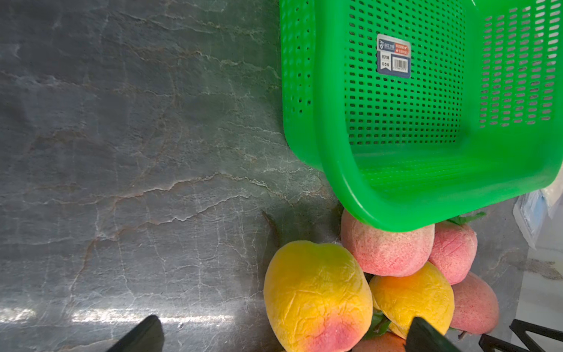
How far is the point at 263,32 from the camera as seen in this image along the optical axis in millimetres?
195

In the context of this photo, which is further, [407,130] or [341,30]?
[407,130]

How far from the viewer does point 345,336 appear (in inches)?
6.20

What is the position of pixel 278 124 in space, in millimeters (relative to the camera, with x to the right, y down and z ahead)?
(-2, -39, 206)

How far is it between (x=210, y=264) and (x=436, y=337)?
0.15 metres

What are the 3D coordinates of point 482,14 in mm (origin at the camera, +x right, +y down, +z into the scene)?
(267, -201, 346)

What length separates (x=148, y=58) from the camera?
156 millimetres

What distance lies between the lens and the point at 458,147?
1.154 feet

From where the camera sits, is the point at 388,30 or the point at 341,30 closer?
the point at 341,30

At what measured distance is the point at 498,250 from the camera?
0.48 m

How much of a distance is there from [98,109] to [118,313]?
0.12m

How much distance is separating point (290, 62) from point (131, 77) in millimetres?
100

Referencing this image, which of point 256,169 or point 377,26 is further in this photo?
point 377,26

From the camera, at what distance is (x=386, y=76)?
10.46 inches

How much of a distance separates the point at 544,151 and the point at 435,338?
0.36m

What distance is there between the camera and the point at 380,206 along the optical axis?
0.421 ft

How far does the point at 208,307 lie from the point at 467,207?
197 mm

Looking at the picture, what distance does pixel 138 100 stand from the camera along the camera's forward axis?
0.505 ft

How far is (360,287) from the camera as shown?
0.545 ft

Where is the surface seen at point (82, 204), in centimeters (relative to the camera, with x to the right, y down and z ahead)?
(-11.3, 1.5, 14.1)

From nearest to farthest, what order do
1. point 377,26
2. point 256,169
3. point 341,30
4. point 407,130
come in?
point 341,30
point 256,169
point 377,26
point 407,130

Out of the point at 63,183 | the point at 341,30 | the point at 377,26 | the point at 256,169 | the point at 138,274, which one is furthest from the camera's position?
the point at 377,26

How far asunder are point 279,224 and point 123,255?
0.370 ft
